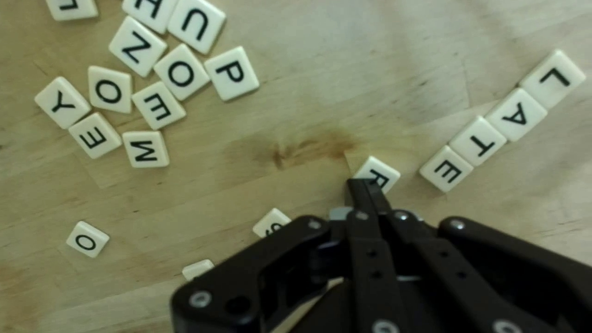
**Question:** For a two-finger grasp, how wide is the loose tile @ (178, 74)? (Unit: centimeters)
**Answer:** 1.9 centimeters

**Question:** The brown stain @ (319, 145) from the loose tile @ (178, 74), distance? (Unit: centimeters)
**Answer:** 7.2 centimeters

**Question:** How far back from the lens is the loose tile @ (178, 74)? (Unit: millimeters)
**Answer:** 149 millimeters

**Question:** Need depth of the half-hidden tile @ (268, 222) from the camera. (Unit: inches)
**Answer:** 7.3 inches

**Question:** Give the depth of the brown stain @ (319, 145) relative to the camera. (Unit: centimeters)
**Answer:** 16.6 centimeters

